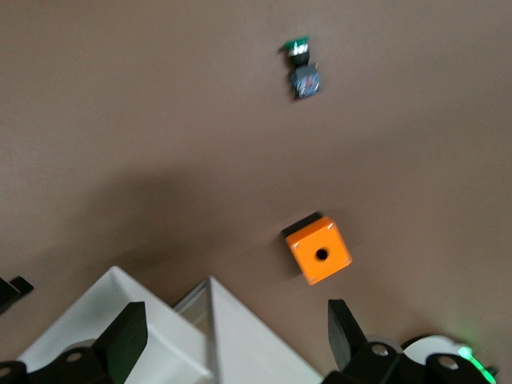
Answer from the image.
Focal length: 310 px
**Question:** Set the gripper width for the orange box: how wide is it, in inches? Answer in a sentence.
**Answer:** From the image, the width of the orange box is estimated at 3.0 inches.

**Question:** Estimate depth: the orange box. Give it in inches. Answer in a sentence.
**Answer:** Seen from the camera, the orange box lies at a depth of 18.3 inches.

